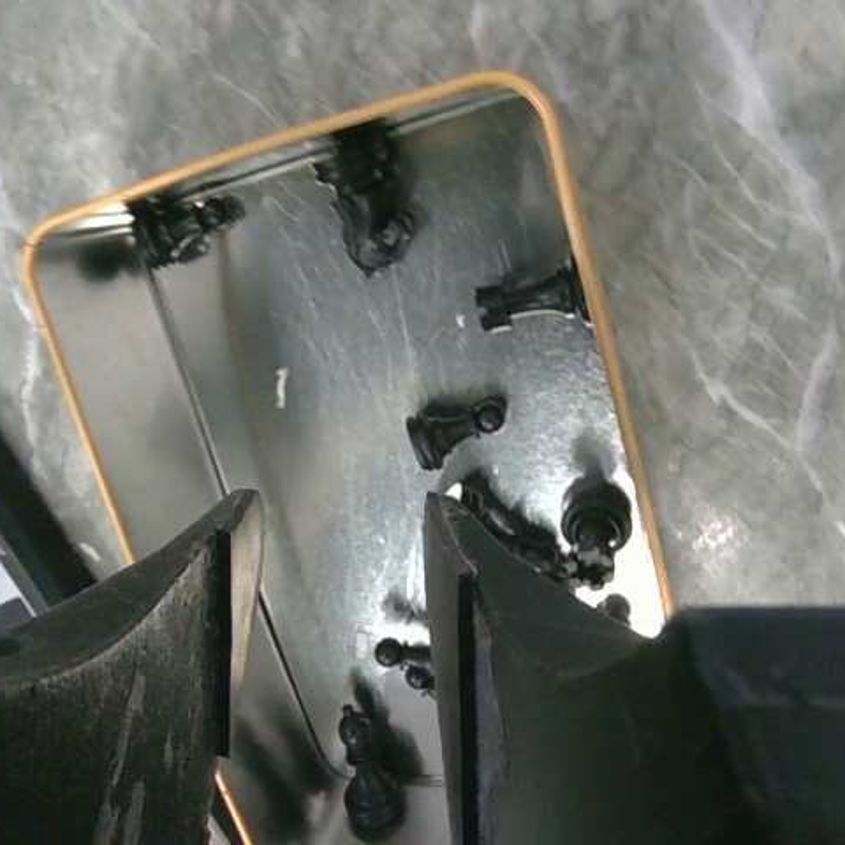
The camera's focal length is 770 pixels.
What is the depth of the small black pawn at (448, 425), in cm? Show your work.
Real size ~ 2.6 cm
Endpoints: (414, 448), (498, 394)
Apparent size = sqrt((498 - 414)**2 + (448 - 394)**2) = 100 px
Distance from the camera = focal length * real size / apparent size = 770 * 2.6 / 100 = 20.0 cm
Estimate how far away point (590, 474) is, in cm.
19.4
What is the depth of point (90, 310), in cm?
18.1
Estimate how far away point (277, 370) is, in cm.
21.0
